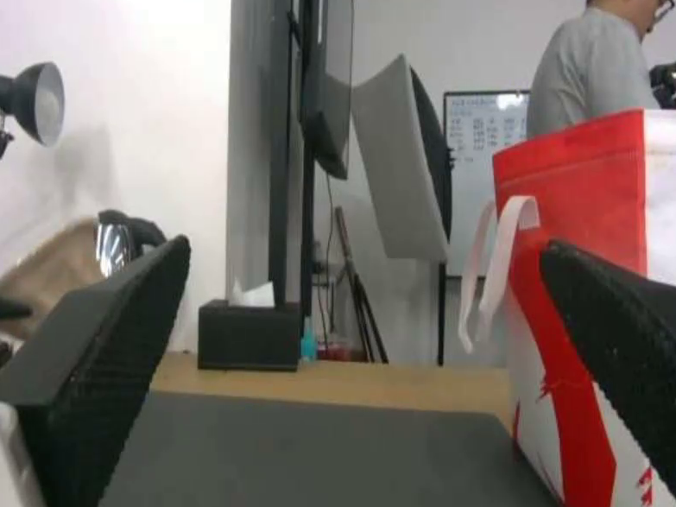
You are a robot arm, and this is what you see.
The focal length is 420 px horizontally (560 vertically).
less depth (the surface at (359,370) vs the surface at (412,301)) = the surface at (359,370)
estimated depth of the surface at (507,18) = 313 centimeters
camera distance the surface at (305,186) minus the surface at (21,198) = 60 centimeters
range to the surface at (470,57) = 316 centimeters
